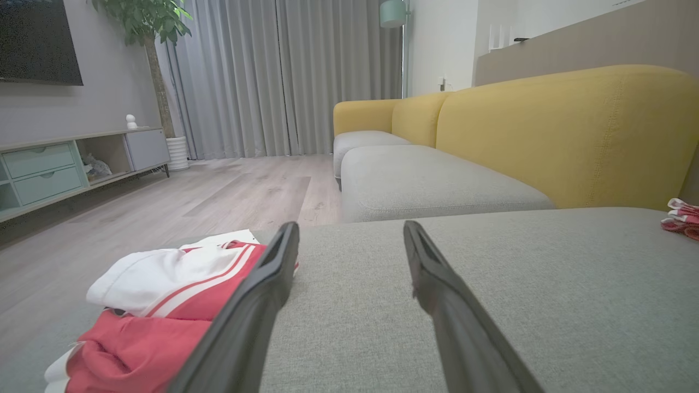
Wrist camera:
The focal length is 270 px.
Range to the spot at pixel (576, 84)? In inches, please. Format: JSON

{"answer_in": 28.0}

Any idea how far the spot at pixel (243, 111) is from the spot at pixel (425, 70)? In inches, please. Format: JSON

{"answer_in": 91.2}

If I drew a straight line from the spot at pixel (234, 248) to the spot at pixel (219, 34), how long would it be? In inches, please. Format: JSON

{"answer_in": 153.2}

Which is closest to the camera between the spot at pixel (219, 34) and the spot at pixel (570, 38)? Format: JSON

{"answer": "spot at pixel (570, 38)"}

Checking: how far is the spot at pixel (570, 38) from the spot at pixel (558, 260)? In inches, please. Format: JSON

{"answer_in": 47.5}

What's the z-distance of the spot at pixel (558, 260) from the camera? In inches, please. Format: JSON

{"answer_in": 13.1}

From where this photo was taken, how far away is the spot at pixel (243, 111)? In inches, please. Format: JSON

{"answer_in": 137.5}

